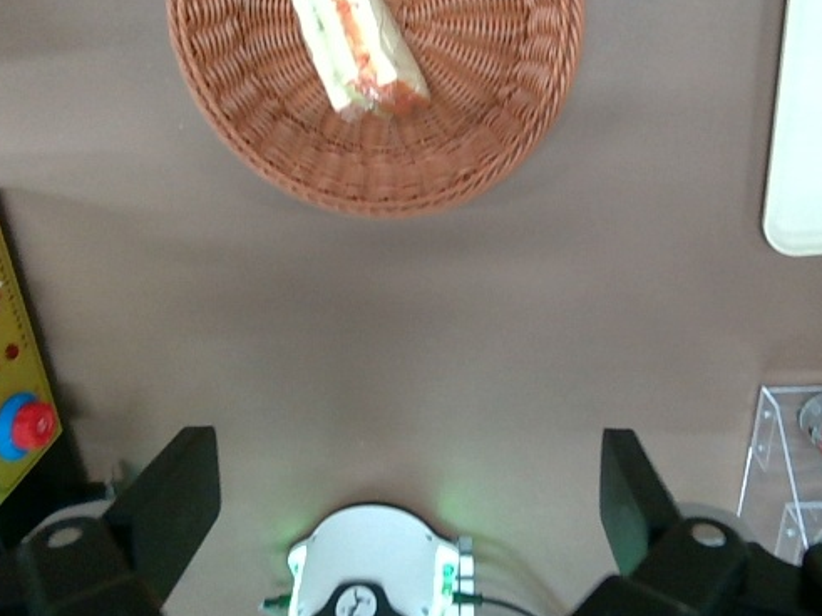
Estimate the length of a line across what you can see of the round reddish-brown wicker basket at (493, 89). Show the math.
Physical size ≈ 29.3 cm
Opposite edges: (168, 18), (583, 18)
Size in the image = 583 − 168 = 415 px
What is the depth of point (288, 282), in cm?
59.8
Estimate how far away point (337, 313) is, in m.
0.611
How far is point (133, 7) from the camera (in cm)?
50.5
